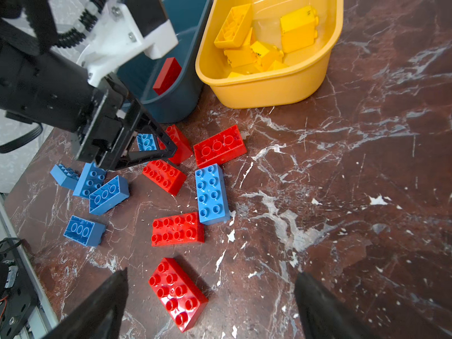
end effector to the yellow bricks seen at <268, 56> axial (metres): 0.228
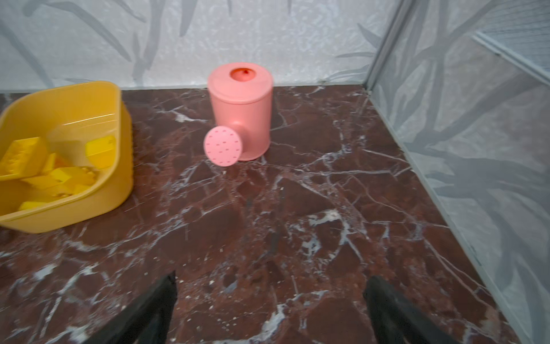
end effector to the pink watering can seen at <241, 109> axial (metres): 0.210
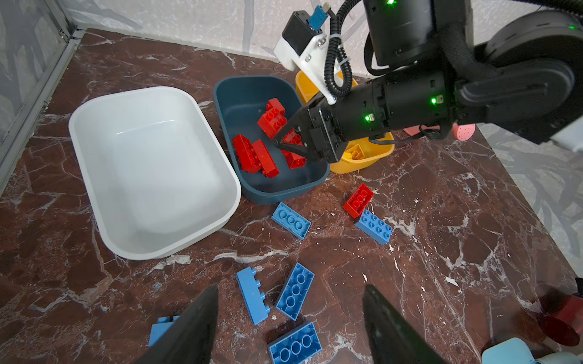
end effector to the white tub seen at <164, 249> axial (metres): 0.117
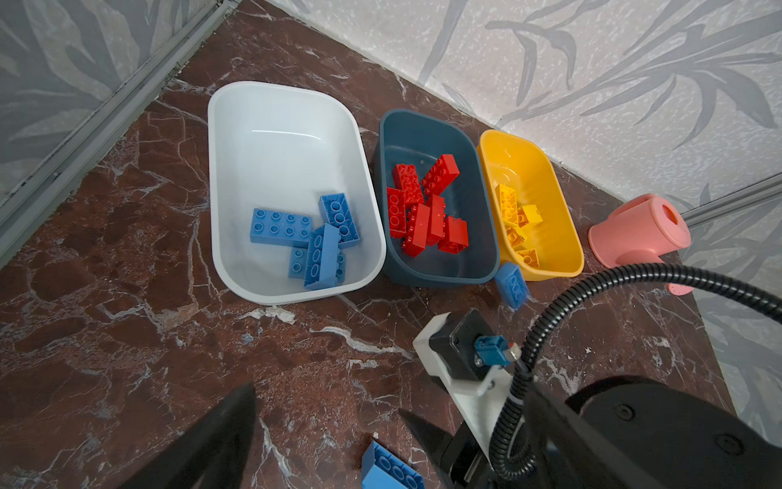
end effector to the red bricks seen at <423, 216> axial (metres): 0.295
